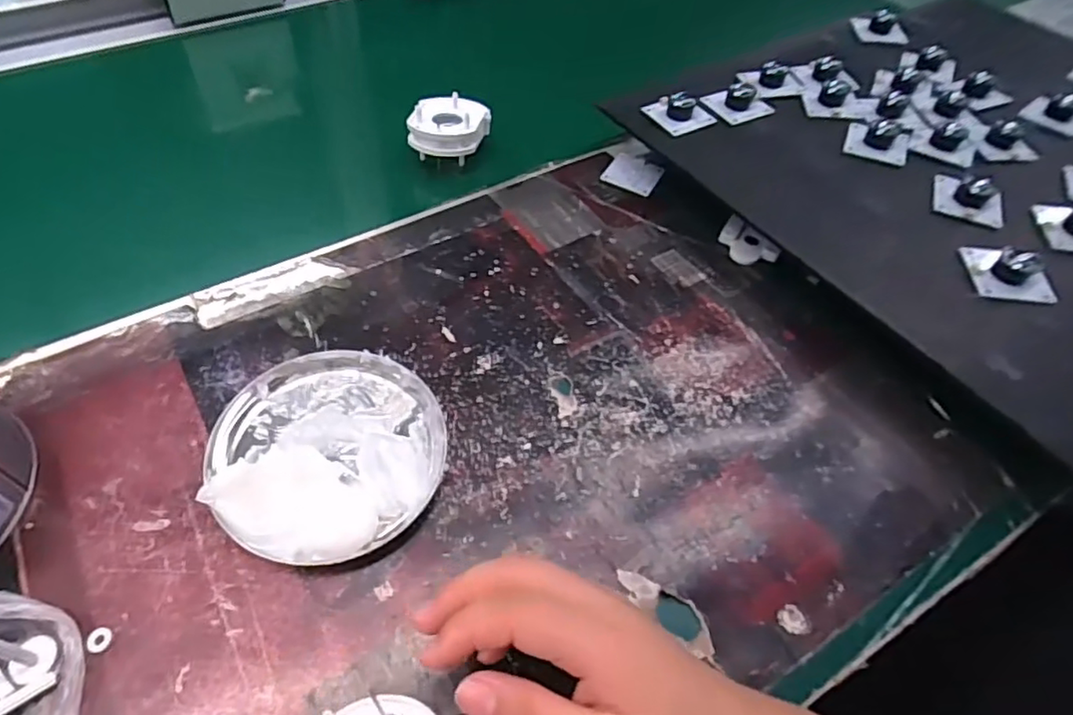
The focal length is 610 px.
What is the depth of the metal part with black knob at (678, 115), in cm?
48.8
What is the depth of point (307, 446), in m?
0.331
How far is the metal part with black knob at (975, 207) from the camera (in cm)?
42.7
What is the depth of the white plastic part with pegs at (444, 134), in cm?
51.6
